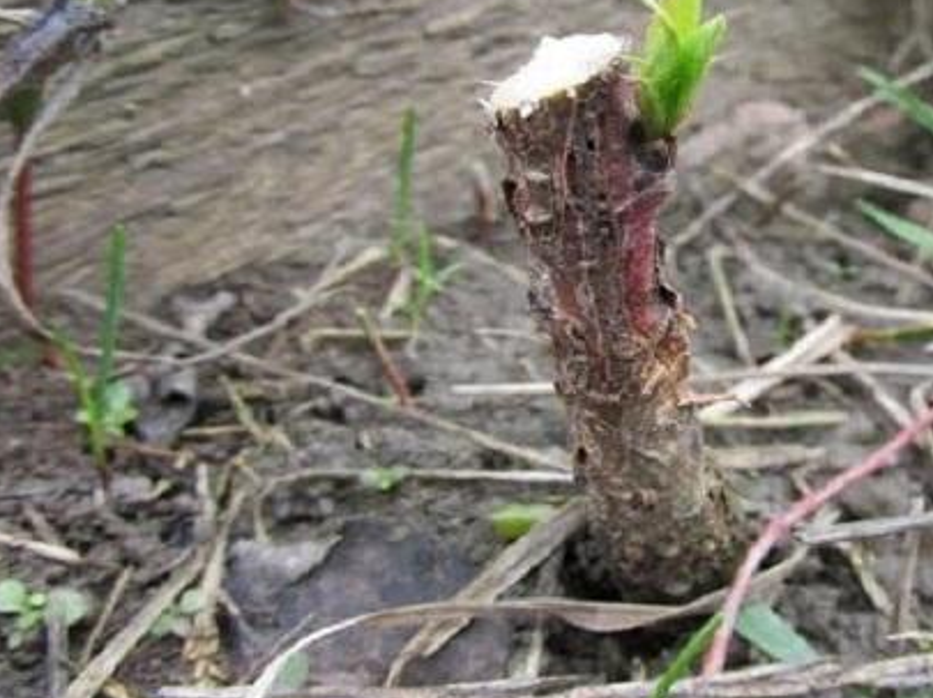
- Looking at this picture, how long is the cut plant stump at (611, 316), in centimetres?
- 6.5 centimetres
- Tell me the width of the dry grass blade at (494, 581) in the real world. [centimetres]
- 0.4 centimetres
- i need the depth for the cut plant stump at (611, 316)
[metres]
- 0.255 metres
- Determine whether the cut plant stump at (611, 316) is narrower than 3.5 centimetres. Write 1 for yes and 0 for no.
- 1
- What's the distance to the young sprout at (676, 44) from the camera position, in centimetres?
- 23.7 centimetres
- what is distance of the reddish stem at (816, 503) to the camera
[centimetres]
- 29.1 centimetres
